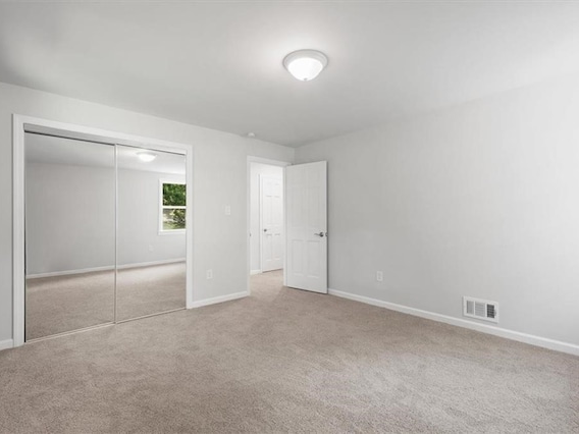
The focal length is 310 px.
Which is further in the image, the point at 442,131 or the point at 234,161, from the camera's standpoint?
the point at 234,161

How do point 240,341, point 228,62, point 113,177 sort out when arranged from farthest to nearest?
point 113,177 → point 240,341 → point 228,62

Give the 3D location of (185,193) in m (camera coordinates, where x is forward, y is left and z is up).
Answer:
(3.99, 1.33, 0.31)

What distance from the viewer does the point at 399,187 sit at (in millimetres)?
3939

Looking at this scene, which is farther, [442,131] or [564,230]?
[442,131]

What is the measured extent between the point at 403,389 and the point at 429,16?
2407 millimetres

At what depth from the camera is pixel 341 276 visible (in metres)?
4.62

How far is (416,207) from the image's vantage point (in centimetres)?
377

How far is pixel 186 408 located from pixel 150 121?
306cm

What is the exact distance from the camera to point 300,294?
4.72 m

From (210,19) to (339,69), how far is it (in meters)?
1.10

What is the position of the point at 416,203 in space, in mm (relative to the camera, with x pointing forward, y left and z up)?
(3776, -1522, 166)

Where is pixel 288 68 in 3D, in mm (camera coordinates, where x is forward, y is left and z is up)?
(2416, 4, 1142)

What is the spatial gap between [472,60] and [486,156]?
113 cm

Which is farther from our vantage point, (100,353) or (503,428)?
(100,353)

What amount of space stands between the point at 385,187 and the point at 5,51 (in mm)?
3859

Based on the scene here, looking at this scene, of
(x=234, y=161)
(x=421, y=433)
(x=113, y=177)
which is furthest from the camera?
(x=234, y=161)

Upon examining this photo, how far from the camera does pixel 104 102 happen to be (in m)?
3.23

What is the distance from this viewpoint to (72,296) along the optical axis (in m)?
3.25

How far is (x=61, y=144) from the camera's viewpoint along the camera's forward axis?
315cm

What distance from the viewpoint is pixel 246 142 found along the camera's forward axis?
4636 mm

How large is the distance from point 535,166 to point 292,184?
3.17 metres

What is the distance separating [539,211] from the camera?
9.47 feet
